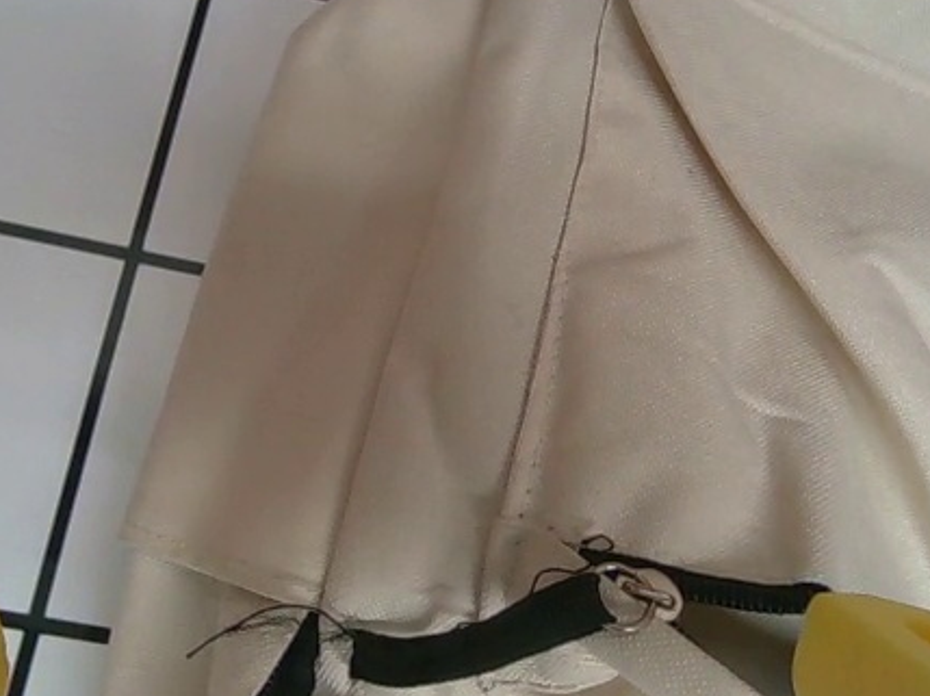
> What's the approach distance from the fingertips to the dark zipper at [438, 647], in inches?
about 1.7 in
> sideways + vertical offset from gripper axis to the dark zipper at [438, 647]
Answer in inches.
0.3 in to the right, then 2.0 in down
